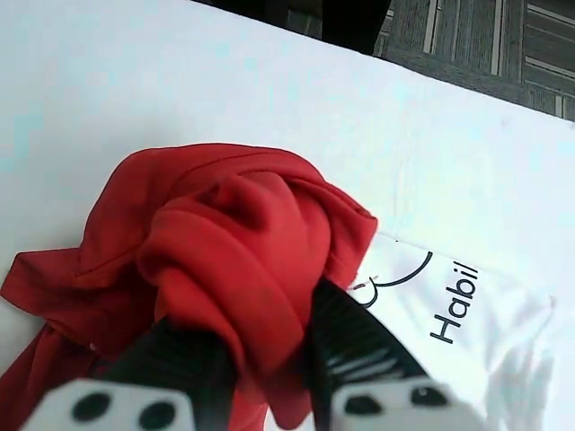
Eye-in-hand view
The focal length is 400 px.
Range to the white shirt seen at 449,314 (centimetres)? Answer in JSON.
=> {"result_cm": 28.4}
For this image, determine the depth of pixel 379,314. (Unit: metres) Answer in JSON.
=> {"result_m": 0.279}
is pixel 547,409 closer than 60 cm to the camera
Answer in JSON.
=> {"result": true}
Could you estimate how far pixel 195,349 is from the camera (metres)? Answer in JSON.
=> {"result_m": 0.093}
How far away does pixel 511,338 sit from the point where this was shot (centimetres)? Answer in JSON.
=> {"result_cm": 28.4}
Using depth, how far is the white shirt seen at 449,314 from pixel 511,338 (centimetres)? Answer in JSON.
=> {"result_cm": 4.6}
